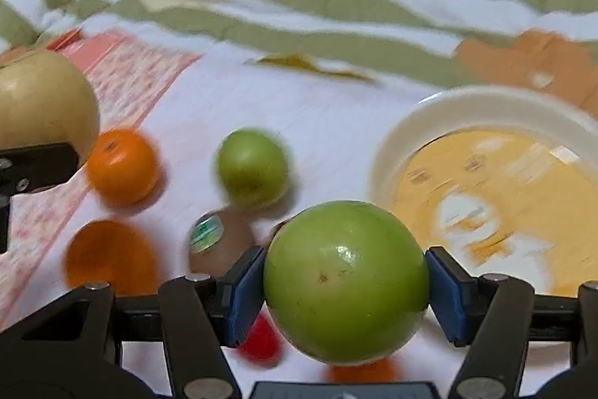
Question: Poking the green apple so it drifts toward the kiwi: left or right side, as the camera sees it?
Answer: right

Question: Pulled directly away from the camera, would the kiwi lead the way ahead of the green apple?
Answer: yes

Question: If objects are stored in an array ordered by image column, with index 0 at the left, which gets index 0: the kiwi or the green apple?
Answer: the kiwi

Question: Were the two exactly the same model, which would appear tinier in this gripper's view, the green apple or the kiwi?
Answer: the kiwi

